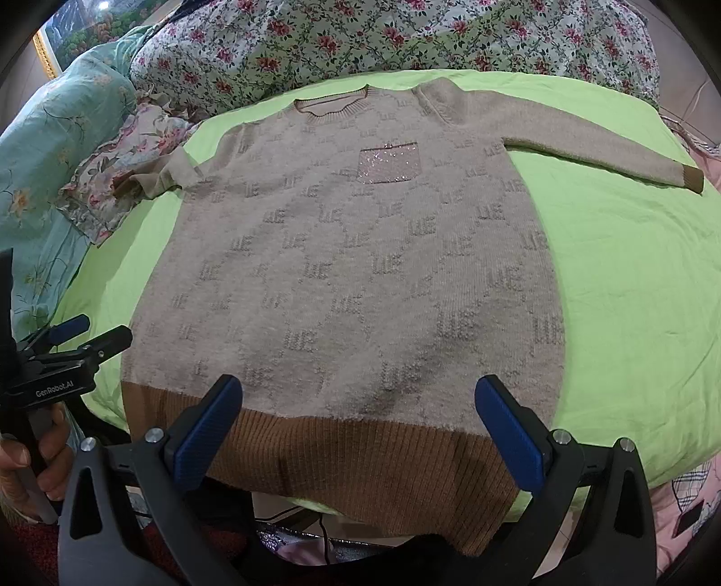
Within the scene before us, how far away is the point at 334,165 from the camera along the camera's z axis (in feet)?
1.094

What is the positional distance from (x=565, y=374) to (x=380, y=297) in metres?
0.155

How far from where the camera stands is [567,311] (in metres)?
0.163

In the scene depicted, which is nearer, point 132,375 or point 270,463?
point 270,463

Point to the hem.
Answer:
(360, 459)

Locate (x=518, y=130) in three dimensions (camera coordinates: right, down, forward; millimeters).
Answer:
(212, -225, 271)

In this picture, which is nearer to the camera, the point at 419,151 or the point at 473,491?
the point at 473,491

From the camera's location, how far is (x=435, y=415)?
0.491ft

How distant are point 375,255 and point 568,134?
0.339 m

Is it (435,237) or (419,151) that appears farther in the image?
(419,151)

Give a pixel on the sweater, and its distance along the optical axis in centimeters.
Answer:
[360, 270], 24.3 centimeters

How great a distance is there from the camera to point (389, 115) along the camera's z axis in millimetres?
369

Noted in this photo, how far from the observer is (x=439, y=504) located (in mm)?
124

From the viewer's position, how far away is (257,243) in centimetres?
28.9

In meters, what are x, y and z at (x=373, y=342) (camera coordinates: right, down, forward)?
(0.011, 0.029, 0.193)

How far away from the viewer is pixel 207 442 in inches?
2.89

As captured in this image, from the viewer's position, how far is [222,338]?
0.240m

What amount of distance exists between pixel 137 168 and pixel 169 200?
0.711 feet

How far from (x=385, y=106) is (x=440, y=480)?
0.491 metres
